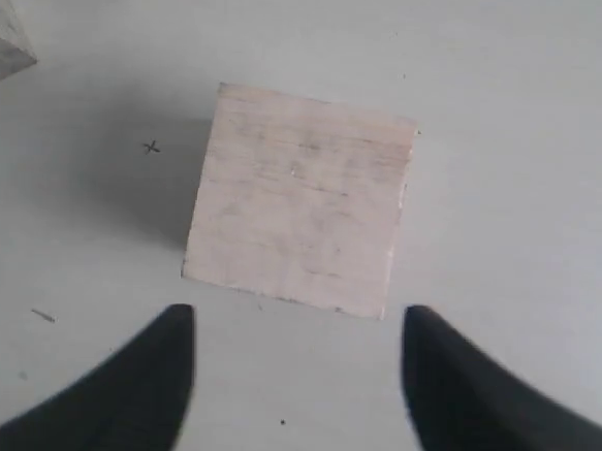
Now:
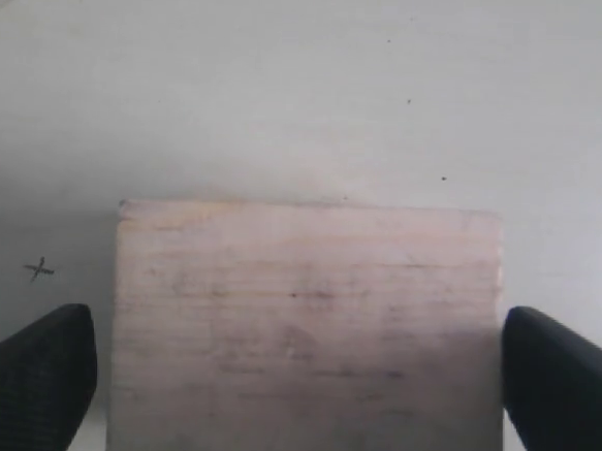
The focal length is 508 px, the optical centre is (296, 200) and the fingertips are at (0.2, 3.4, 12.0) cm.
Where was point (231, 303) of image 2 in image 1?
[267, 143]
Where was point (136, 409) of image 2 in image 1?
[212, 187]
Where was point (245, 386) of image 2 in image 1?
[267, 186]
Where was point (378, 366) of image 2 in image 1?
[337, 189]
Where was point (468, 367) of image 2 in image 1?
[384, 198]
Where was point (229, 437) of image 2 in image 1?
[255, 209]
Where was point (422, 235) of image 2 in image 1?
[373, 125]
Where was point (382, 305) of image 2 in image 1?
[345, 158]
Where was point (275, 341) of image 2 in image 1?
[285, 166]
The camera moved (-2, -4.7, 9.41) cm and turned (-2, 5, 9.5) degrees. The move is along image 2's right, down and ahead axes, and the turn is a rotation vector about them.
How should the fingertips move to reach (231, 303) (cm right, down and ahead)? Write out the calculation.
In image 1: (267, 143)
Lens distortion: small
Corrected for the turn = (267, 143) rotated by (2, -5, -9.5) degrees = (211, 134)
Shift in y = 134 - 303 = -169 px
Pixels from centre = 134 - 200 = -66 px
Depth = (focal length * move down - pixels from centre * move ahead) / shift = (508 * (-4.7) - (-66) * 9.41) / (-169) = (-2387.6 - (-621.06)) / (-169) = -1766.54 / (-169) = 10.5 cm
Right of the camera = (x - centre x) * depth / focal length = (231 - 296) * 10.5 / 508 = -1.3 cm
Down from the camera = (y - centre y) * depth / focal length = (303 - 200) * 10.5 / 508 = 2.1 cm
From the fingertips = (right, down, depth) - fingertips = (-1.3, 2.1, 10.5) - (0.2, 3.4, 12.0) = (-1.5, -1.3, -1.5) cm
Would the fingertips close on that exact spot? maybe
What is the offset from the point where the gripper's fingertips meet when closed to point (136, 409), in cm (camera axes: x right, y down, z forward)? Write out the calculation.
In image 1: (212, 187)
Lens distortion: small
Corrected for the turn = (212, 187) rotated by (2, -5, -9.5) degrees = (163, 187)
Shift in y = 187 - 409 = -222 px
Pixels from centre = 187 - 200 = -13 px
Depth = (focal length * move down - pixels from centre * move ahead) / shift = (508 * (-4.7) - (-13) * 9.41) / (-222) = (-2387.6 - (-122.33)) / (-222) = -2265.27 / (-222) = 10.2 cm
Right of the camera = (x - centre x) * depth / focal length = (136 - 296) * 10.2 / 508 = -3.2 cm
Down from the camera = (y - centre y) * depth / focal length = (409 - 200) * 10.2 / 508 = 4.2 cm
From the fingertips = (right, down, depth) - fingertips = (-3.2, 4.2, 10.2) - (0.2, 3.4, 12.0) = (-3.4, 0.8, -1.8) cm
Would the fingertips close on that exact spot? maybe
